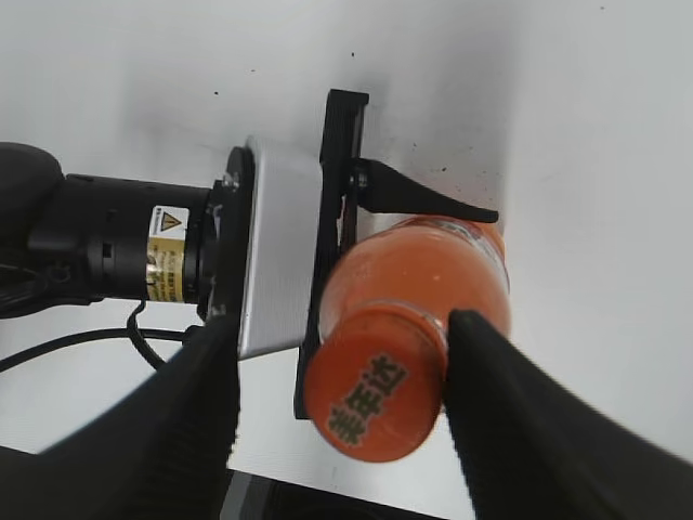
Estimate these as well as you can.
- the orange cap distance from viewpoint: 0.112 m
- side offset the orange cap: right 0.007 m
